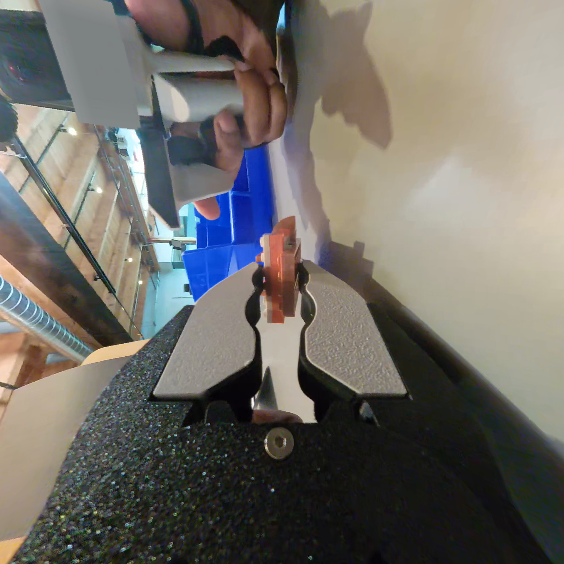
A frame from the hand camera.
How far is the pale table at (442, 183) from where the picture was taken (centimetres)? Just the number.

8.1

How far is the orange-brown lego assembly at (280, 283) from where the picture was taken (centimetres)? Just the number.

12.1

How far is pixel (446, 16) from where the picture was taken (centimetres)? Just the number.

7.8

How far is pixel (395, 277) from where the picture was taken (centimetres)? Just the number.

10.3

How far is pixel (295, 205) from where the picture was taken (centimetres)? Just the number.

21.5

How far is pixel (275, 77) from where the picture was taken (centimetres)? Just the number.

17.6

